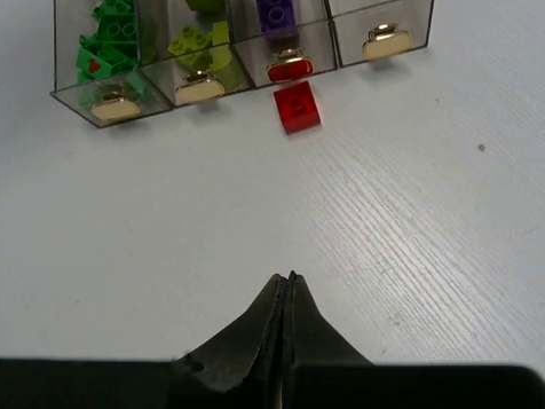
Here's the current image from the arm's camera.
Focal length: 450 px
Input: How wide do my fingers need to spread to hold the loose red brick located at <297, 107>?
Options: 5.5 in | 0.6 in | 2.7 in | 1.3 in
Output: 1.3 in
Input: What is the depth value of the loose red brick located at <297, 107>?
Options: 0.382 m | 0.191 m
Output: 0.382 m
